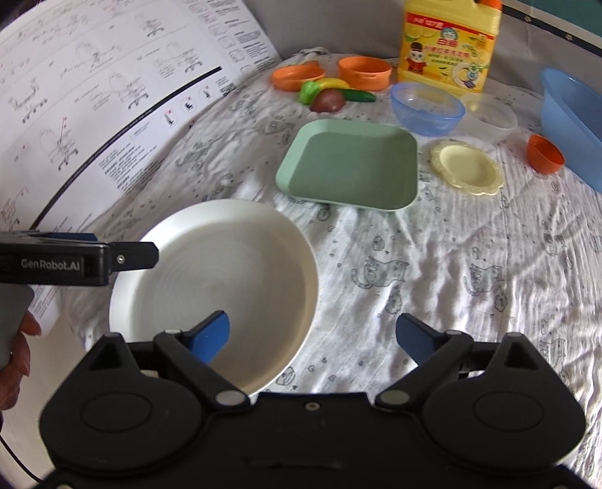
closest to lens, the spot at (495, 129) or the spot at (382, 53) - The spot at (495, 129).
closest to lens, the spot at (352, 313) or the spot at (401, 113) - The spot at (352, 313).
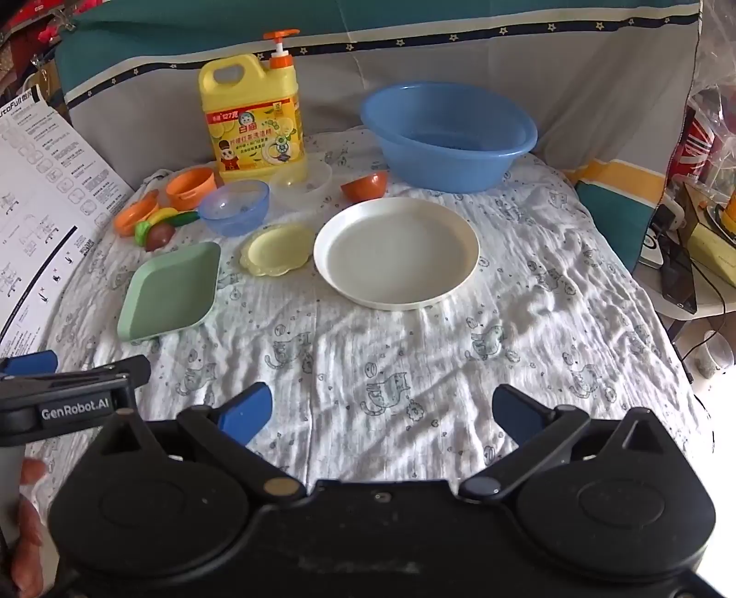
closest to lens, the spot at (434, 342) or the spot at (172, 89) - The spot at (434, 342).
closest to lens, the spot at (487, 264) or the spot at (220, 515) - The spot at (220, 515).
